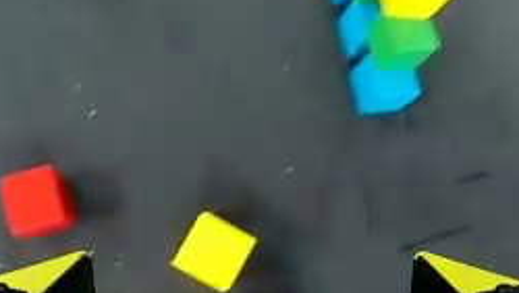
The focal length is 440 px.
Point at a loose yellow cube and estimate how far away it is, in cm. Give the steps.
Pixel: (214, 248)
Opposite edges: (185, 235), (244, 269)
Span in the image = sqrt((244 - 185)**2 + (269 - 235)**2) = 68 px
Physical span ~ 3.4 cm
Distance = focal length * physical span / span in the image = 440 * 3.4 / 68 = 22.0 cm
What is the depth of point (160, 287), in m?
0.222
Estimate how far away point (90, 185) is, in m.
0.233
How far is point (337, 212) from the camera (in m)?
0.257
